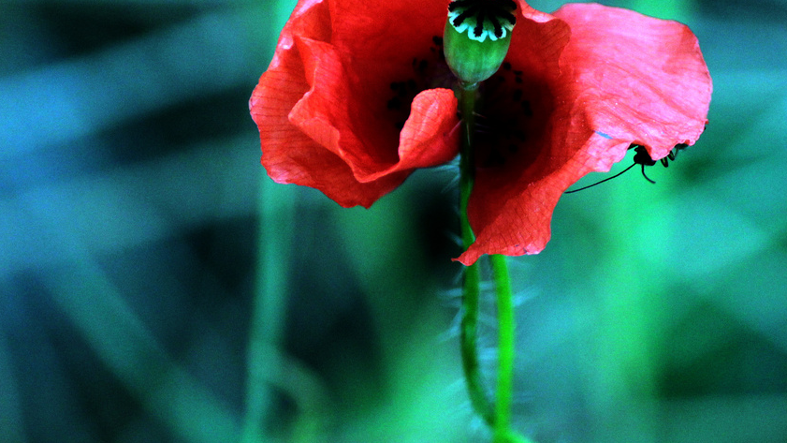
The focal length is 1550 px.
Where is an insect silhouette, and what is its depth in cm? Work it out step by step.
Location: (638, 161)
Edge pixels: (564, 192), (689, 145)
Apparent span = √((689 − 564)² + (192 − 145)²) = 134 px
Real span ≈ 1.6 cm
Distance from the camera = focal length × real span / apparent span = 1550 × 1.6 / 134 = 18.5 cm
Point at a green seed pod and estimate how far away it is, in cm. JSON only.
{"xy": [478, 34], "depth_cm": 19.1}
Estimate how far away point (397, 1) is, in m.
0.212
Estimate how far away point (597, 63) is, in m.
0.205
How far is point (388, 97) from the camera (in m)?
0.223
